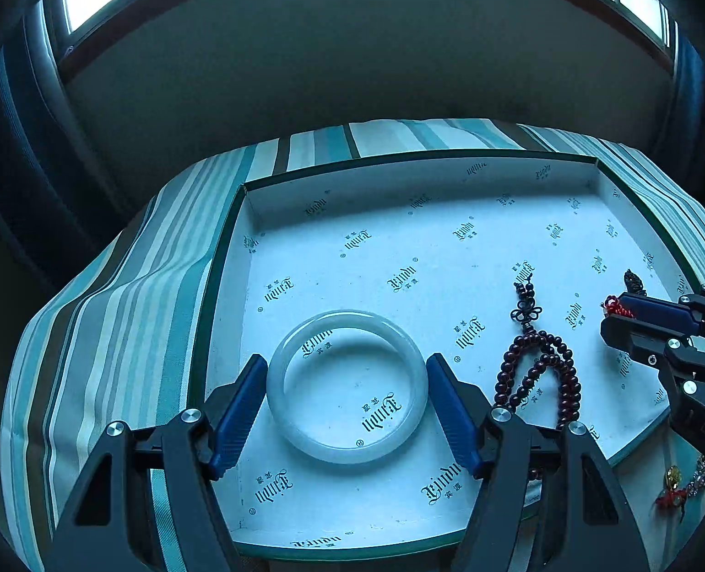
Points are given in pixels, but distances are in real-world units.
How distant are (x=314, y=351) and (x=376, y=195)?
12.3 centimetres

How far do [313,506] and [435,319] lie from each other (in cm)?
10.8

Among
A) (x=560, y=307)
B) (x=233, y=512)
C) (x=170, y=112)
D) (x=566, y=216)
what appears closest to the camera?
(x=233, y=512)

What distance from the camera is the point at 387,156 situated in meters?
0.18

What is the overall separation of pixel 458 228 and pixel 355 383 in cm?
12.2

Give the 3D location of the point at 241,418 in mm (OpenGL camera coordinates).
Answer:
(-37, -45, -83)

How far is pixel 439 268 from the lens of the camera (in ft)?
0.53

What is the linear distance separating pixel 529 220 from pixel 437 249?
0.282 ft

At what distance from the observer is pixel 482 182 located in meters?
0.20

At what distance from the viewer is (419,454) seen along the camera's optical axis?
0.10m

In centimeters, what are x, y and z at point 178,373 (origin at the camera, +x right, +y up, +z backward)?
(-10.2, -5.1, -13.7)

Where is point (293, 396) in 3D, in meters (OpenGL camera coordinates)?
(-0.028, -0.052, -0.123)

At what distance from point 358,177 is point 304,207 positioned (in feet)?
0.15

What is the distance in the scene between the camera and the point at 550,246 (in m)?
0.16

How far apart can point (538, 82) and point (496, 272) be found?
70.4cm

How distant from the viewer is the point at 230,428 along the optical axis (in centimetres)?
7.3

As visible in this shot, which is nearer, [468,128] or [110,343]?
[110,343]

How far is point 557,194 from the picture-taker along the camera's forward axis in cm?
19.6

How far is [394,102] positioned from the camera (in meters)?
0.52

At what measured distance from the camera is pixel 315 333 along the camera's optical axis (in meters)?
0.12

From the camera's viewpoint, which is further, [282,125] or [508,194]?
[282,125]

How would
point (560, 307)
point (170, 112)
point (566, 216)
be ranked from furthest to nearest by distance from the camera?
point (170, 112) > point (566, 216) > point (560, 307)

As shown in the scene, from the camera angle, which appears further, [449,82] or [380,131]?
[449,82]
